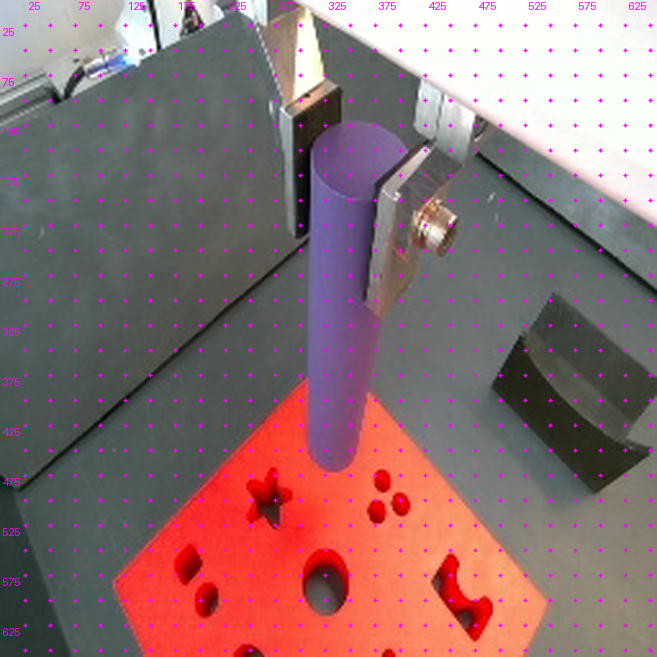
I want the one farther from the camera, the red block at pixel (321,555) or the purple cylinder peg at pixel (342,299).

the red block

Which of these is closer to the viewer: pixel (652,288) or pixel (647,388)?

pixel (647,388)

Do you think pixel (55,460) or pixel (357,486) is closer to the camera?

pixel (357,486)

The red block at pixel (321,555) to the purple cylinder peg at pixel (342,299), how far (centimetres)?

21.3 cm

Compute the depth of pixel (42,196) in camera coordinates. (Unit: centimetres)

35.5 cm

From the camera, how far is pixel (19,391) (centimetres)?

35.9 cm

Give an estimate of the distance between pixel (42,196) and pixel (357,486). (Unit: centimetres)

33.5 cm

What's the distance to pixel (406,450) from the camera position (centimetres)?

33.9 cm

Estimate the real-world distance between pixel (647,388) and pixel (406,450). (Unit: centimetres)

25.5 cm

